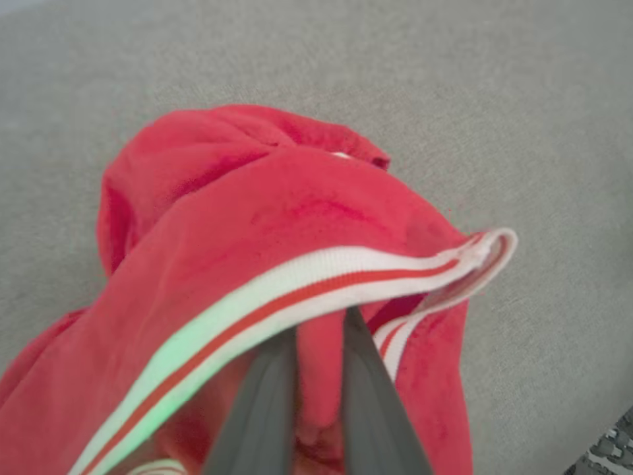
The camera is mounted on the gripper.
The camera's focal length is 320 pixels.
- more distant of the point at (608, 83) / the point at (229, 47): the point at (608, 83)
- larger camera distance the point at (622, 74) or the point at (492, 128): the point at (622, 74)
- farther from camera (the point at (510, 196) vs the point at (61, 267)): the point at (510, 196)
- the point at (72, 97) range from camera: 19.6 cm
